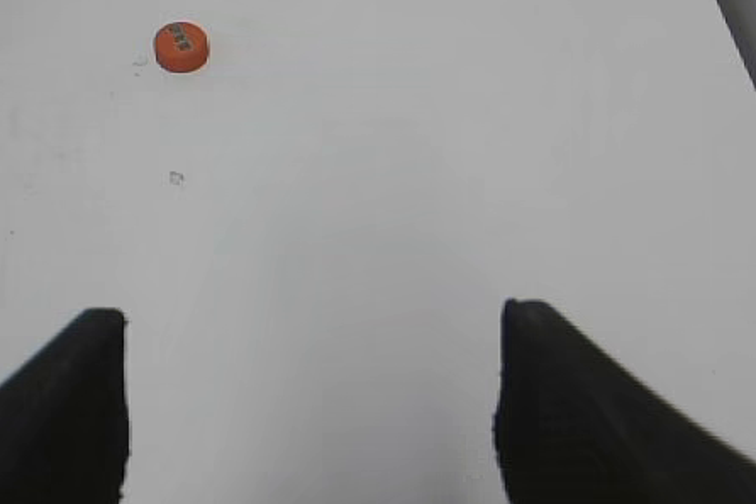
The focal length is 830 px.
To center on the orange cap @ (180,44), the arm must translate left.
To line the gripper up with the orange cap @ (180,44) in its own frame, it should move 6.7 cm left and 3.8 cm down.
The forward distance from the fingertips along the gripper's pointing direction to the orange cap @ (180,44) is 34.3 cm.
